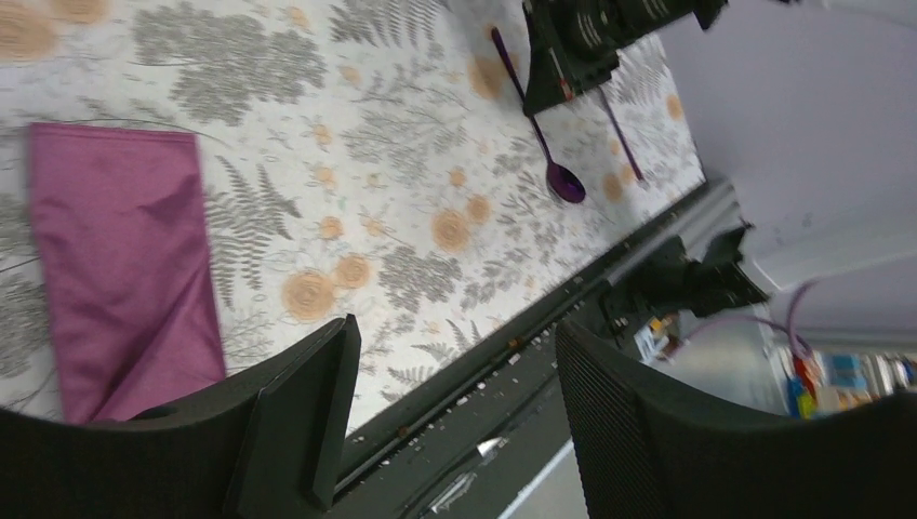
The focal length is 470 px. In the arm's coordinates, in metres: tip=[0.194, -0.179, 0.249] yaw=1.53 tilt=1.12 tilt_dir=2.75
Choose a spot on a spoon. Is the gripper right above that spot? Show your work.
Spoon: pixel (565, 183)
Where the gripper would land: (273, 326)
Gap right in the picture ≈ 0.308 m
Gap up in the picture ≈ 0.164 m
Picture right, in the arm's axes = (cos(yaw), sin(yaw)) = (cos(1.53), sin(1.53)) = (0.041, 0.999)
Picture up, in the arm's axes = (-sin(yaw), cos(yaw)) = (-0.999, 0.041)
Move = gap right · picture right + gap up · picture up = 0.308 · (0.041, 0.999) + 0.164 · (-0.999, 0.041) = (-0.151, 0.314) m
Goal = tip + move = (0.194, -0.179) + (-0.151, 0.314) = (0.043, 0.135) m
Length of the move = √((-0.151)² + 0.314²) = 0.348 m
Lined up (within 0.02 m)? 0.348 ≥ 0.02, so no
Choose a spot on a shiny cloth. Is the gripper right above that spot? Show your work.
Shiny cloth: pixel (116, 194)
Where the gripper would land: (273, 326)
Gap right in the picture ≈ -0.100 m
Gap up in the picture ≈ 0.080 m
Picture right, in the arm's axes = (cos(yaw), sin(yaw)) = (cos(1.53), sin(1.53)) = (0.041, 0.999)
Picture up, in the arm's axes = (-sin(yaw), cos(yaw)) = (-0.999, 0.041)
Move = gap right · picture right + gap up · picture up = -0.100 · (0.041, 0.999) + 0.080 · (-0.999, 0.041) = (-0.084, -0.097) m
Goal = tip + move = (0.194, -0.179) + (-0.084, -0.097) = (0.110, -0.276) m
Length of the move = √((-0.084)² + (-0.097)²) = 0.128 m
Lined up (within 0.02 m)? 0.128 ≥ 0.02, so no
